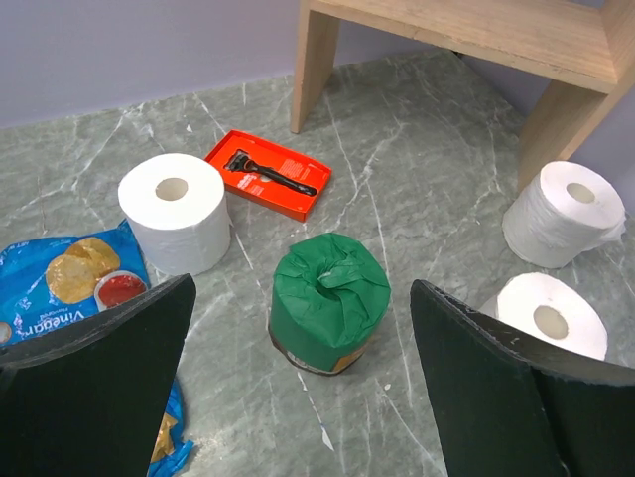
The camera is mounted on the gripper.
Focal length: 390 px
Which side of the fingers is the white paper towel roll located at (173, 203) on, and how far over? -> 150 millimeters left
Is the fingertip distance to the green canister shorter than 170 millimeters? -> No
Is the blue chip bag located at (34, 310) inside 200 millimeters of the manipulator's finger tips? -> No
From the fingertips, how far forward (along the gripper axis) is the white paper towel roll located at (173, 203)? -> 211 millimeters
